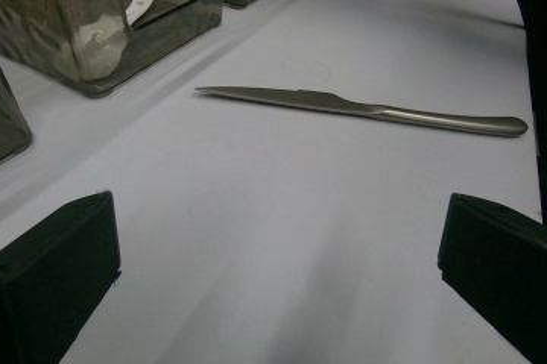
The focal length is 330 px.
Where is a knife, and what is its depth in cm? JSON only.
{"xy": [508, 126], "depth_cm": 22.9}
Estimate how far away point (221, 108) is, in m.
0.218
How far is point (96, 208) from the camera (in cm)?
7.4
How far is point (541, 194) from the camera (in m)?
0.198
